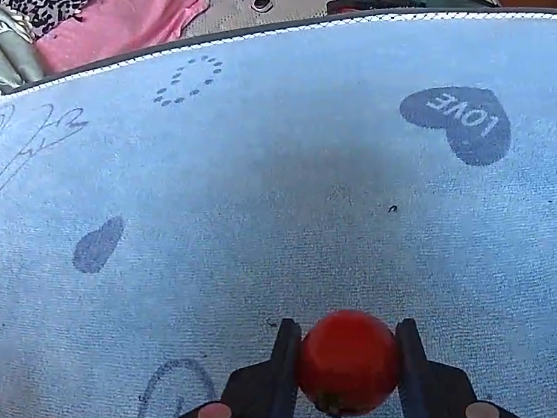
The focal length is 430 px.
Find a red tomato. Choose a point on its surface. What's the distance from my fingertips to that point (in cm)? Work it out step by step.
Where the fingertips would meet: at (347, 344), depth ≈ 12.9 cm
Red tomato: at (347, 368), depth ≈ 10.5 cm
Ahead = object depth - fingertip depth = 10.5 - 12.9 = -2.4 cm
Right of the fingertips ≈ 0.0 cm
Down from the fingertips ≈ 0.0 cm
Total distance = sqrt(ahead^2 + right^2 + down^2) = sqrt((-2.4)^2 + 0.0^2 + 0.0^2) = 2.4 cm
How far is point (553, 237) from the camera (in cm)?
17.9
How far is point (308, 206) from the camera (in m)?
0.209
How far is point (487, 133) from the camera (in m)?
0.228
